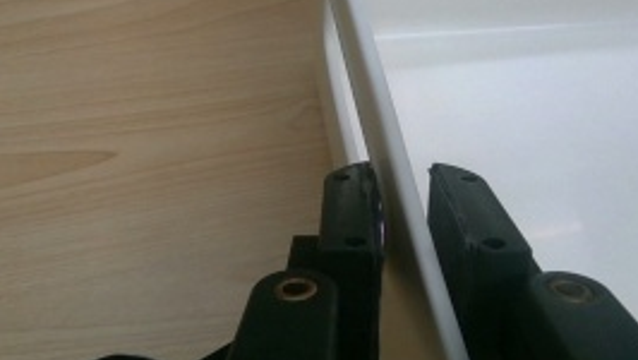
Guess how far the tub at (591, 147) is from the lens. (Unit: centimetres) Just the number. 19.7
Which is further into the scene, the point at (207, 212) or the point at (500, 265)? point at (207, 212)
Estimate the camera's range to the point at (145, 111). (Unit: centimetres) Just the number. 20.2
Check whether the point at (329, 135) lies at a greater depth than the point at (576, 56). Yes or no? No.
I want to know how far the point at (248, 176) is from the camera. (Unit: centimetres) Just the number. 18.8
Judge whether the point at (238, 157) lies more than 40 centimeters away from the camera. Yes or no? No.
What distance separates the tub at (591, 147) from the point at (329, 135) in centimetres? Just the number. 10.3
